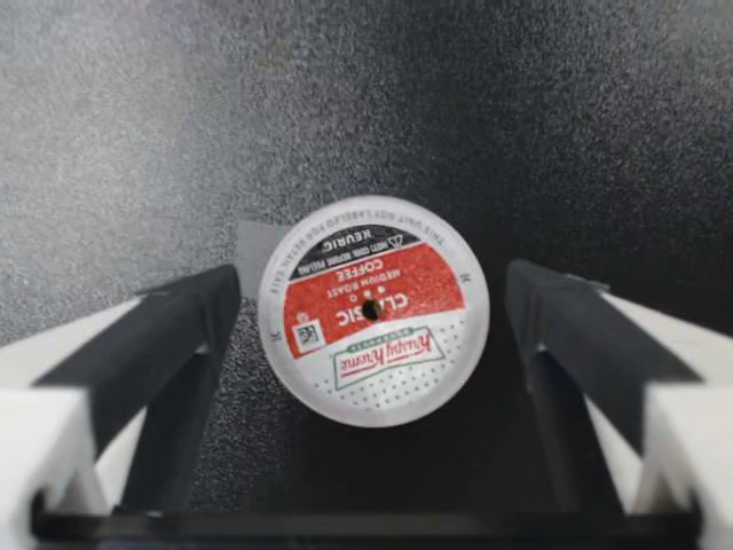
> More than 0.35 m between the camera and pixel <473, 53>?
no
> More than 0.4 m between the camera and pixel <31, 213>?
no
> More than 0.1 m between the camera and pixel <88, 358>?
no
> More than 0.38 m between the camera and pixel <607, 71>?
no
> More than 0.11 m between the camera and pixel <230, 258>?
yes
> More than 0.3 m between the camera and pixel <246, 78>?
no
